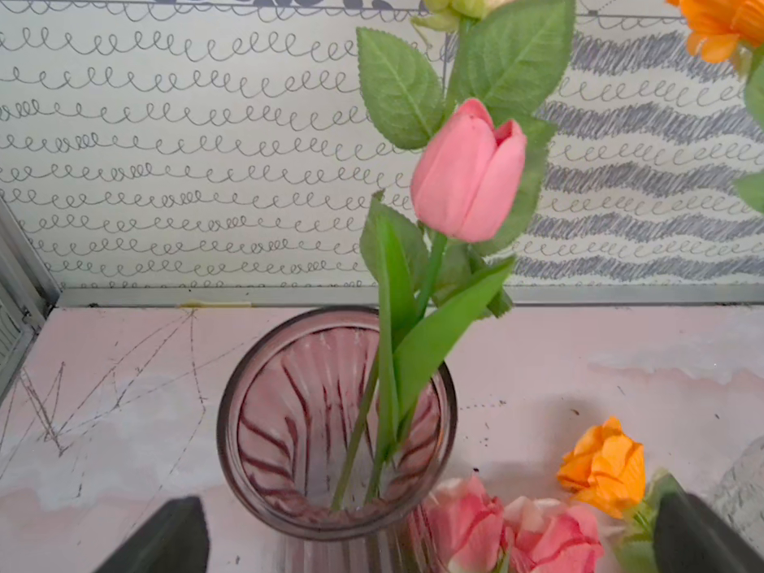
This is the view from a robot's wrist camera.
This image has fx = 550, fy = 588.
Comparing the pink tulip located at (475, 158) with the pink rose stem located at (367, 395), the nearer to the camera is the pink tulip.
The pink tulip located at (475, 158) is approximately 35mm in width.
The 3D distance between the pink tulip located at (475, 158) and the pink rose stem located at (367, 395) comes to 126mm.
